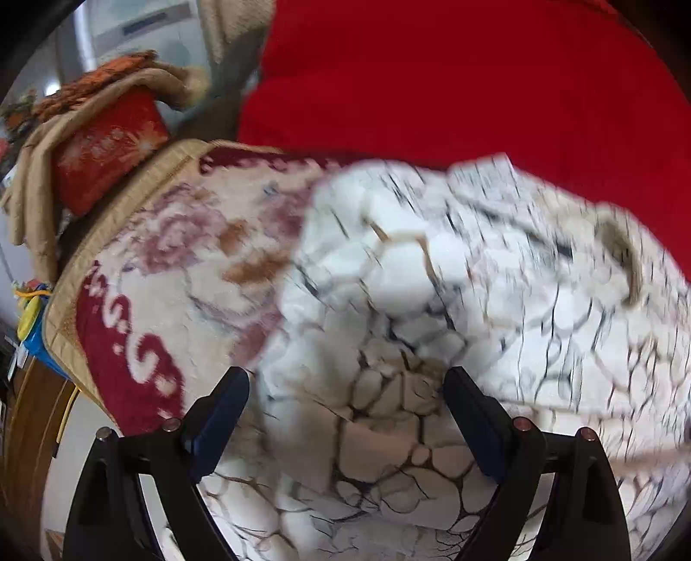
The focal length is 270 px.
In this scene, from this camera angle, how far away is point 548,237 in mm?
162

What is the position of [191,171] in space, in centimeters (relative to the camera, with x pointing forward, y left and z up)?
(44.7, 32.6, 26.6)

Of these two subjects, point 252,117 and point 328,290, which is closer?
point 328,290

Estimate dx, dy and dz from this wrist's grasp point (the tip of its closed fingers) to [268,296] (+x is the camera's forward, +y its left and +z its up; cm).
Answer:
(7.1, 5.9, 3.5)

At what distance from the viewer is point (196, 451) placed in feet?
0.200

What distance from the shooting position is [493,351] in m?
0.119

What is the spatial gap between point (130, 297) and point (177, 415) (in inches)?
6.48

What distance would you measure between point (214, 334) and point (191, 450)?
0.137 m

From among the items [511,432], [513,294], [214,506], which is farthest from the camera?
[513,294]

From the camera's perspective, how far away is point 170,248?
0.881ft

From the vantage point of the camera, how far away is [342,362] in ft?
0.370

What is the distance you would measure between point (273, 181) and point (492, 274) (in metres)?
0.318

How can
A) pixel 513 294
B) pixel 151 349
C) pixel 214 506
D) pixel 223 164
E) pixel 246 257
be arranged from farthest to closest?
pixel 223 164
pixel 246 257
pixel 151 349
pixel 513 294
pixel 214 506

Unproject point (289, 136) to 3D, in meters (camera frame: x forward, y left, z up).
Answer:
(0.432, 0.105, 0.306)

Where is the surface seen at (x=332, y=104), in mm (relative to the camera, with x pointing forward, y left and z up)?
(384, 22, 346)

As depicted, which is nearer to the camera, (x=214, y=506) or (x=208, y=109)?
(x=214, y=506)

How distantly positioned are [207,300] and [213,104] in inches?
26.90

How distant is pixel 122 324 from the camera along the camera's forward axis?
207 millimetres

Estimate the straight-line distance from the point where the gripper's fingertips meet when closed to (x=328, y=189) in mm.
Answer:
106

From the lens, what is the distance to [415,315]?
0.402ft

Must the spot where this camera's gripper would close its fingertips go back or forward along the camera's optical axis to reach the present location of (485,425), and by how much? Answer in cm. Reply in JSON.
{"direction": "back", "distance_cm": 6.1}

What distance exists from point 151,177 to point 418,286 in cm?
59.9

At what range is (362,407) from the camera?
0.339ft

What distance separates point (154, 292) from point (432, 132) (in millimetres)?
423

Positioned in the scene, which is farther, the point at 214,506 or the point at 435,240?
the point at 435,240

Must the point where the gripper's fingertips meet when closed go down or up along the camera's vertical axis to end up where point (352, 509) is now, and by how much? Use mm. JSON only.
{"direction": "down", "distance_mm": 49}

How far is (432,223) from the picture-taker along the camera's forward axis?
0.501 feet
